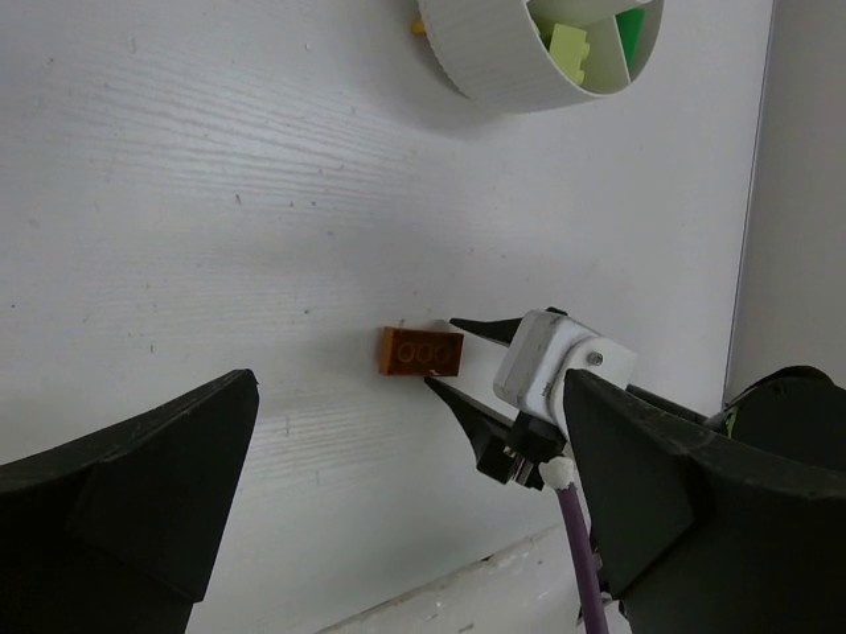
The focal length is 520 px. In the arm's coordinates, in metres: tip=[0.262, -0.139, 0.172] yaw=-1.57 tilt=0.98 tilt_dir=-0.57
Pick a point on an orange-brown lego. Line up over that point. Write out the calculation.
Orange-brown lego: pixel (413, 353)
Where the gripper would land: (225, 327)
Gap right in the picture ≈ 0.119 m
Gap up in the picture ≈ -0.026 m
Picture right, in the arm's axes = (cos(yaw), sin(yaw)) = (cos(-1.57), sin(-1.57)) = (0.001, -1.000)
Picture up, in the arm's axes = (-sin(yaw), cos(yaw)) = (1.000, 0.001)
Move = gap right × picture right + gap up × picture up = 0.119 × (0.001, -1.000) + (-0.026) × (1.000, 0.001) = (-0.026, -0.119) m
Goal = tip + move = (0.262, -0.139) + (-0.026, -0.119) = (0.236, -0.258) m
Length of the move = √((-0.026)² + (-0.119)²) = 0.122 m
Lined up before moving (within 0.02 m)? 0.122 ≥ 0.02, so no
